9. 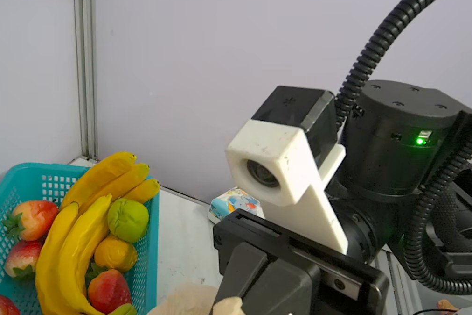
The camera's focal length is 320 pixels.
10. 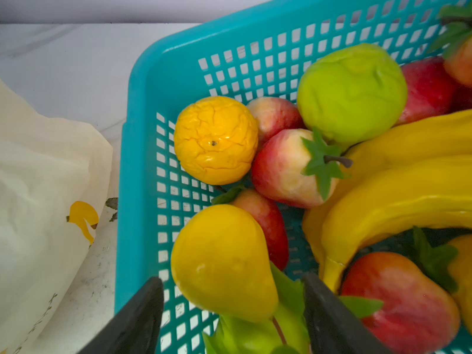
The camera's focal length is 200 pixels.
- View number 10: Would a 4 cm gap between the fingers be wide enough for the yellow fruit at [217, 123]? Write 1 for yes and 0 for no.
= 0
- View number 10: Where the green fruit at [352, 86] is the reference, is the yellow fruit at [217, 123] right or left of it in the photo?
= left
